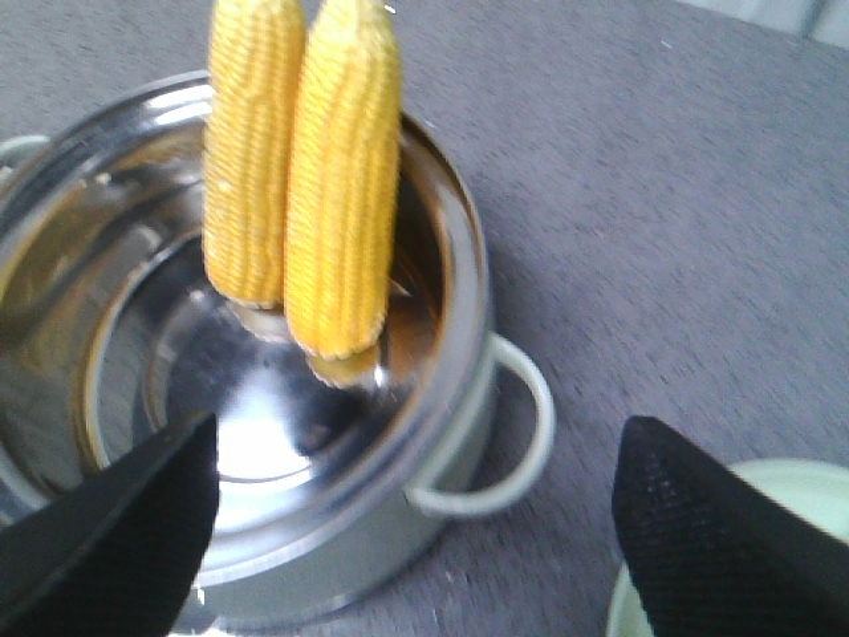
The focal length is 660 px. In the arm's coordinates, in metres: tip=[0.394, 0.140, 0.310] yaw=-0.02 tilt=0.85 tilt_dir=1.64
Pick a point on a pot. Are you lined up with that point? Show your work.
Pot: pixel (81, 268)
Where the gripper would land, going straight down: (459, 579)
Gap right in the image ≈ -0.180 m
Gap up in the image ≈ 0.131 m
Image right, in the arm's axes = (cos(yaw), sin(yaw)) = (cos(-0.02), sin(-0.02)) = (1.000, -0.020)
Image up, in the arm's axes = (-sin(yaw), cos(yaw)) = (0.020, 1.000)
Move = gap right × image right + gap up × image up = -0.180 × (1.000, -0.020) + 0.131 × (0.020, 1.000) = (-0.177, 0.135) m
Target = tip + move = (0.394, 0.140) + (-0.177, 0.135) = (0.217, 0.275) m
Length of the move = √((-0.177)² + 0.135²) = 0.223 m
Lined up (within 0.02 m)? 0.223 ≥ 0.02, so no
